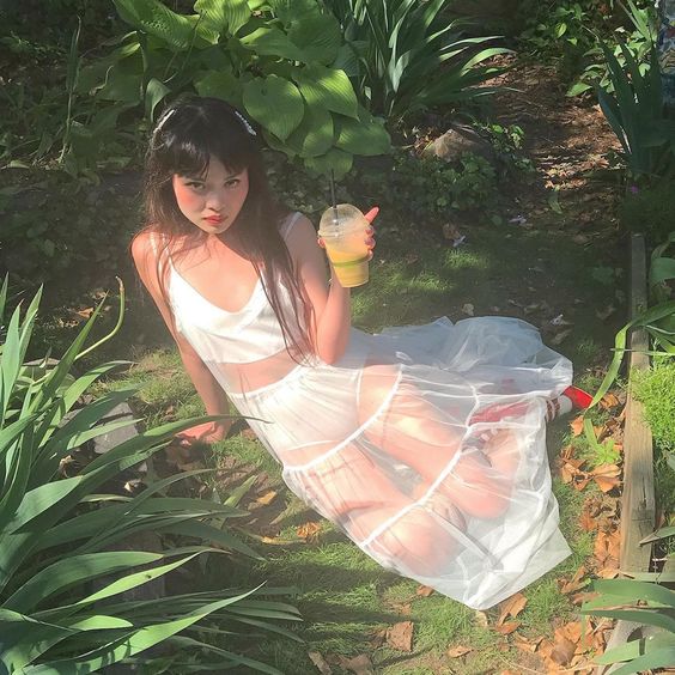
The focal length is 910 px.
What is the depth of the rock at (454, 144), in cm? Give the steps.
Edge pixels: (423, 152), (491, 146)
Actual size ≈ 35.8 cm
Size in pixels = √((491 - 423)² + (152 - 146)²) = 68 px
Depth = focal length × actual size / size in pixels = 910 × 35.8 / 68 = 479.1 cm
